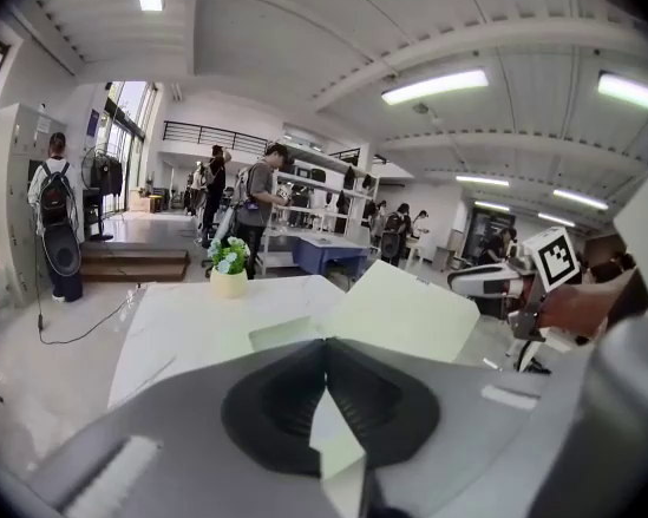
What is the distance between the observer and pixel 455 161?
329.3 centimetres

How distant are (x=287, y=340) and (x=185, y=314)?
0.927 feet

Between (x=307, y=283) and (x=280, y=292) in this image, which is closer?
(x=280, y=292)

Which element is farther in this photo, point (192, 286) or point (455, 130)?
point (455, 130)

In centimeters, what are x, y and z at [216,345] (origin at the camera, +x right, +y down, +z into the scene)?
(-23.6, 19.3, 33.5)

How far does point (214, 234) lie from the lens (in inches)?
85.95

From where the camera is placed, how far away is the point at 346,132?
3.04 metres

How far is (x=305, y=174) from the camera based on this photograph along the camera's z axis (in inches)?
97.88

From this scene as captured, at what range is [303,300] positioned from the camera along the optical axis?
2.012 ft

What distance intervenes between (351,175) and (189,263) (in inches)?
112.87

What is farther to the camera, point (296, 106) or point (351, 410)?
point (296, 106)

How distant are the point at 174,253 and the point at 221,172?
1688mm

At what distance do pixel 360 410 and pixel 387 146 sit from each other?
445.3 centimetres

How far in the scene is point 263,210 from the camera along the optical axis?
1.81 metres

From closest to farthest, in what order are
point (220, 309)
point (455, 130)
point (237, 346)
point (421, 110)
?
point (237, 346) < point (220, 309) < point (421, 110) < point (455, 130)

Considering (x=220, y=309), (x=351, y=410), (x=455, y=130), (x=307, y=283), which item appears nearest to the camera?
(x=351, y=410)

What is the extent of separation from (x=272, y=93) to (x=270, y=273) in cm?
279.4

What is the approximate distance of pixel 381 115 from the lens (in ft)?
8.16

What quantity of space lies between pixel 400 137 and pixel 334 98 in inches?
73.62

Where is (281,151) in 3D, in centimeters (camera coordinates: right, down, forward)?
(-45.2, -115.5, 169.5)

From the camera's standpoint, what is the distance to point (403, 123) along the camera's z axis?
257.4 cm

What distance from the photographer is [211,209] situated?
284.2 centimetres

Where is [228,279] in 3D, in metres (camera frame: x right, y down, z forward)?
(-0.293, 0.063, 0.504)
